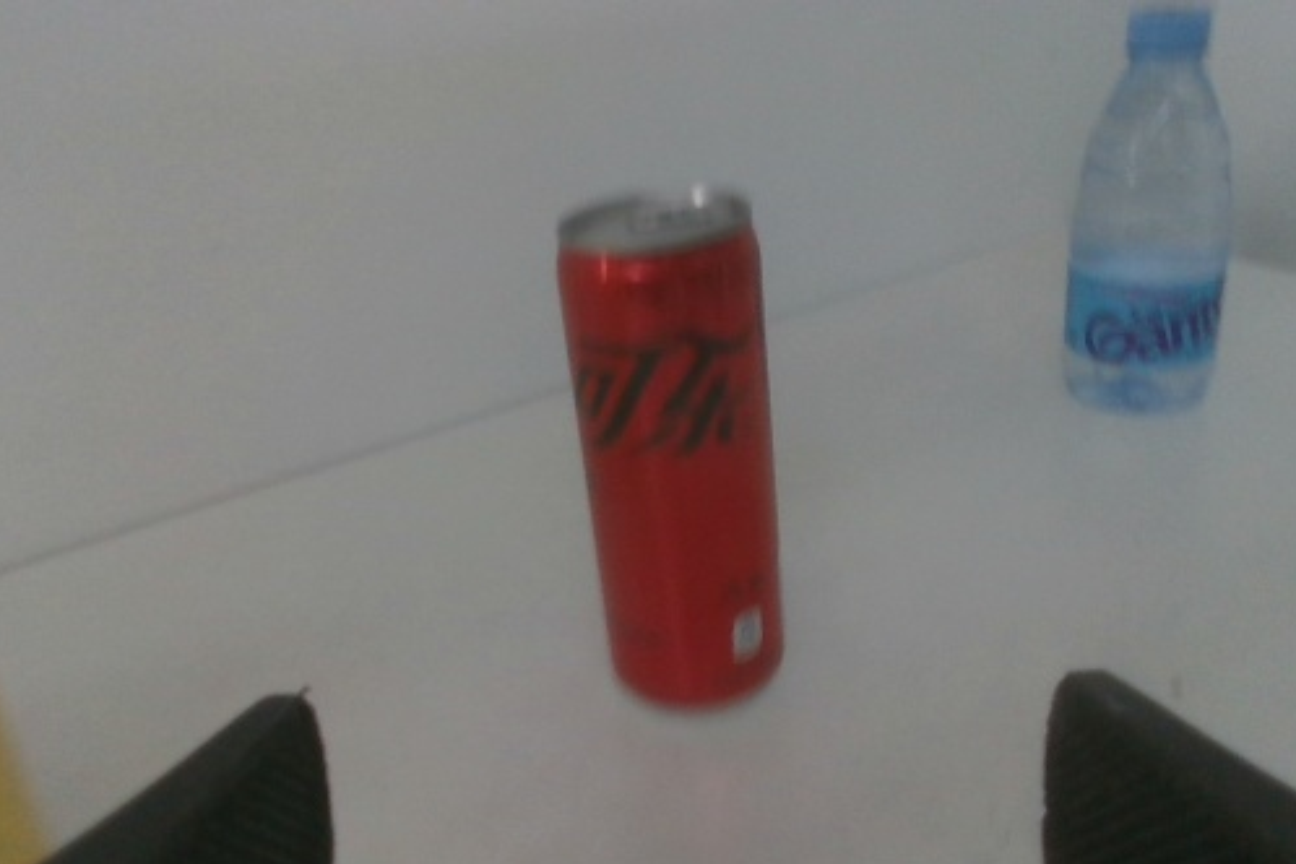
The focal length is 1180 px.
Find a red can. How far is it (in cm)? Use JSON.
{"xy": [659, 256], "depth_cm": 28.5}
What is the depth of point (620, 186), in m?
0.59
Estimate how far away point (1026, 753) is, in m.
0.35
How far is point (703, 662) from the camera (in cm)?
35.4
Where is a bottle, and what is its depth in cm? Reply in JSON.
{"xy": [1151, 209], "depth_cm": 46.5}
